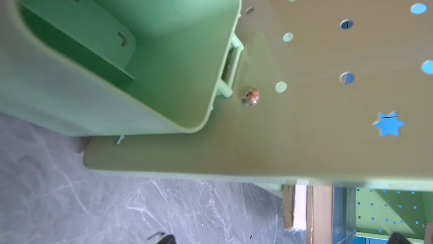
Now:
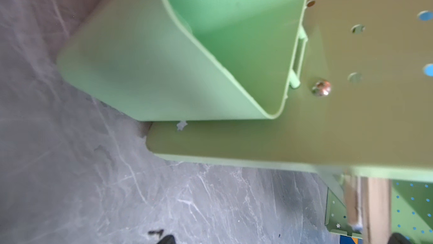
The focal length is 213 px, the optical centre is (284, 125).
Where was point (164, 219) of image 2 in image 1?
[111, 228]
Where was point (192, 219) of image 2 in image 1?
[145, 226]
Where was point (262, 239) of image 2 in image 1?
[230, 241]
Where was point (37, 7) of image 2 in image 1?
out of view
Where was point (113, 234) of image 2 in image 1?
out of view
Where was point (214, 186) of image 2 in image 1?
[171, 191]
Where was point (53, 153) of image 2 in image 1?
out of view
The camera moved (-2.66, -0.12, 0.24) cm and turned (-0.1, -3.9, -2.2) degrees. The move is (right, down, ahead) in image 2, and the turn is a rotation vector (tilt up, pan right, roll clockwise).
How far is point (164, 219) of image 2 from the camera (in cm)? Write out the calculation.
Match in image 1: (111, 228)
Lens distortion: small, but non-square pixels can throw off triangulation
Depth ≈ 15.7 cm
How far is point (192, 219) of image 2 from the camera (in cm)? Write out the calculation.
Match in image 1: (145, 226)
Lens distortion: small, but non-square pixels can throw off triangulation
Depth ≈ 17.9 cm
